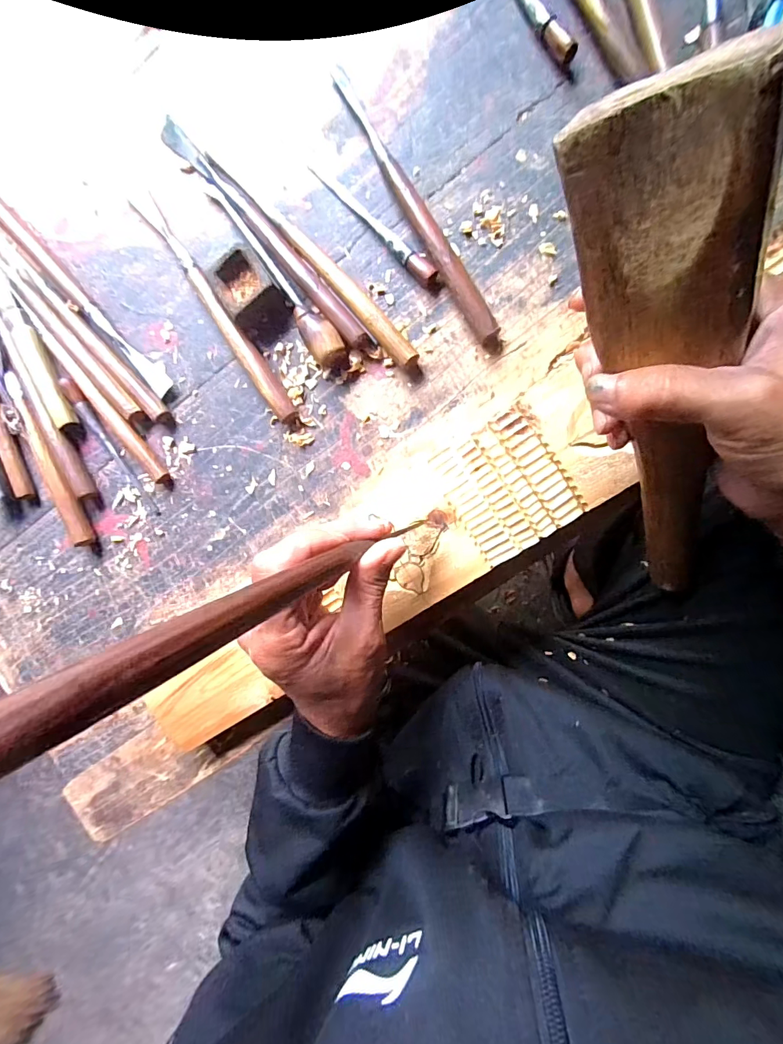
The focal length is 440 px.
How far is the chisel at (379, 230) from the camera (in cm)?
35.7
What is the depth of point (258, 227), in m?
0.354
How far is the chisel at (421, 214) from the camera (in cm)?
34.8
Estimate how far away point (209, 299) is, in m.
0.366
